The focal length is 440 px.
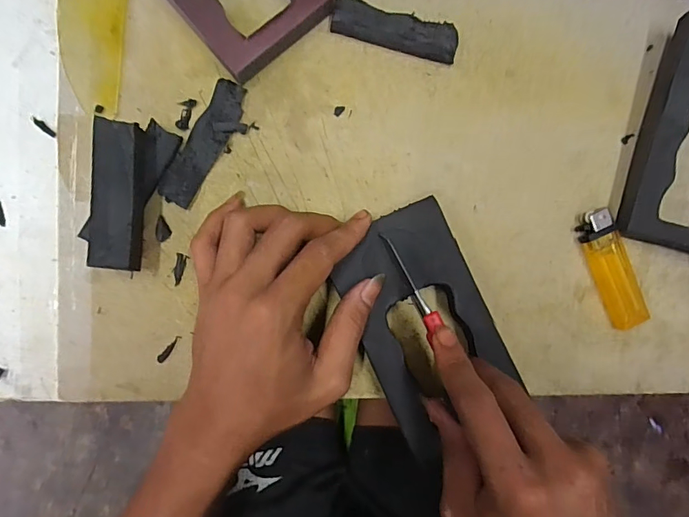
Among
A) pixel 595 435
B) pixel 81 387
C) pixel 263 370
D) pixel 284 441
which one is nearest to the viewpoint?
pixel 263 370

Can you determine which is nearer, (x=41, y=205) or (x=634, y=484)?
(x=41, y=205)

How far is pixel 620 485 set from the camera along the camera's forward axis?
102.3 centimetres

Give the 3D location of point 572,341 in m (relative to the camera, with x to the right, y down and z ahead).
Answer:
(0.155, 0.057, 0.292)

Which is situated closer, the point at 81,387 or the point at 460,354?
the point at 460,354

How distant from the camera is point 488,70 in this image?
297 mm

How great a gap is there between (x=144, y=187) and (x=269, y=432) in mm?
165

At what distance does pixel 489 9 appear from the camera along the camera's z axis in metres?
0.30

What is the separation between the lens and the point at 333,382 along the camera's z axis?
9.07 inches

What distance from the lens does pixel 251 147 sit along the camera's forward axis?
0.935 ft

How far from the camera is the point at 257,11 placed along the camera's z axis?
0.29 metres

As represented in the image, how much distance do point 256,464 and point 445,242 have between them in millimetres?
253

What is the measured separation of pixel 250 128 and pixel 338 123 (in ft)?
0.18

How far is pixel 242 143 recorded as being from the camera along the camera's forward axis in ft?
0.93

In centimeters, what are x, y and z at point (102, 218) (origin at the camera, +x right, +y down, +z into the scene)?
(-13.2, -2.1, 24.6)

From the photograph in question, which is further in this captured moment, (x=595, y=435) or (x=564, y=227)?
(x=595, y=435)

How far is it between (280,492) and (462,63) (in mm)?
367

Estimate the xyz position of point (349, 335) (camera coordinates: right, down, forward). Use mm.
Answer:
(3, 43, 241)

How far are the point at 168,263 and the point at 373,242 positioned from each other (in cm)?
13.0

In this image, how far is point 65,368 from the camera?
10.79 inches

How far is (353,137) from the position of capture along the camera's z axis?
0.29 m

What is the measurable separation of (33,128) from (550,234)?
336mm

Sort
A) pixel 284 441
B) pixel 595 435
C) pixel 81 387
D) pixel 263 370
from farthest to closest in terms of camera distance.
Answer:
pixel 595 435
pixel 284 441
pixel 81 387
pixel 263 370
